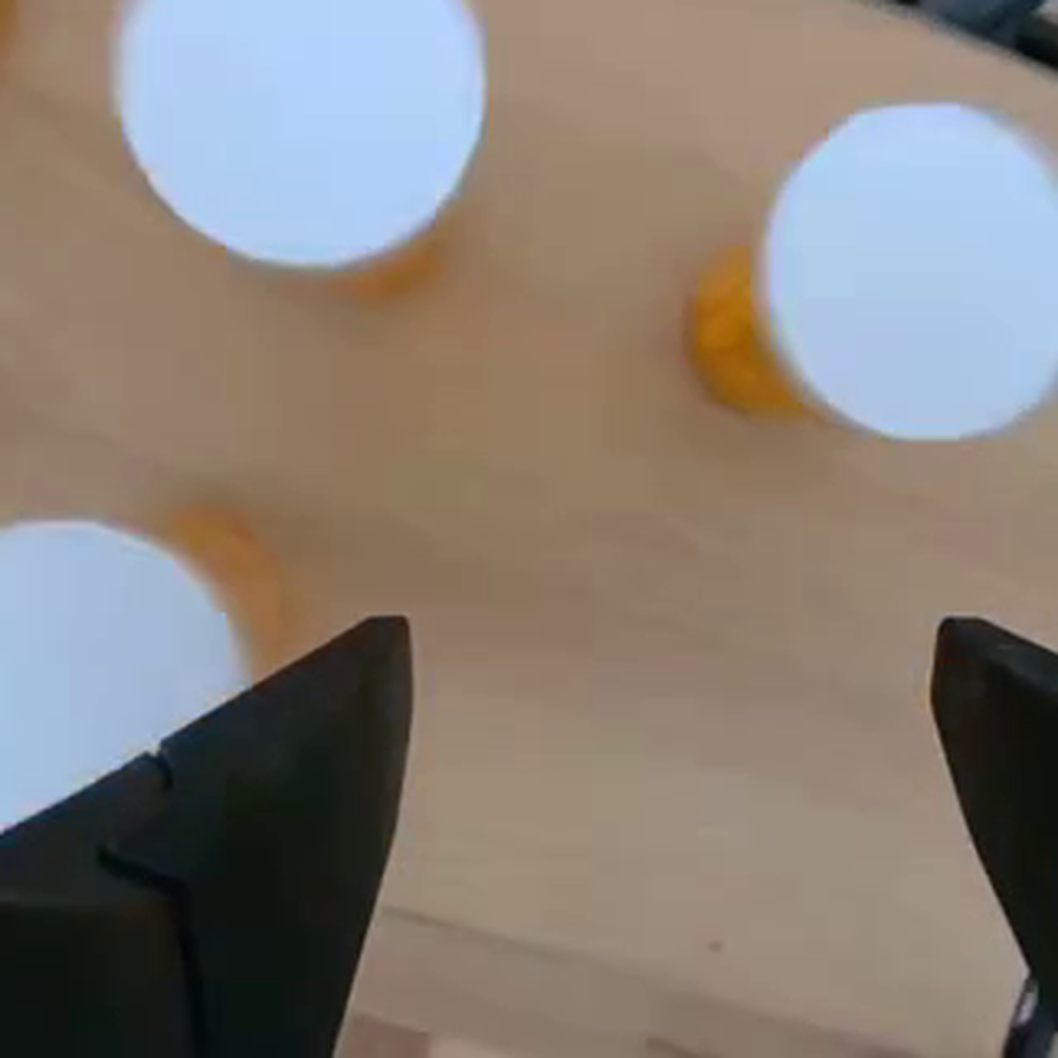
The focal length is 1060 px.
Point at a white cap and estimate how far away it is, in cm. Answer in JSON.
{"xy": [299, 63], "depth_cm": 13.0}
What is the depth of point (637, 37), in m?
0.204
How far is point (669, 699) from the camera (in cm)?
20.7
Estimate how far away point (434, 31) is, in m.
0.132
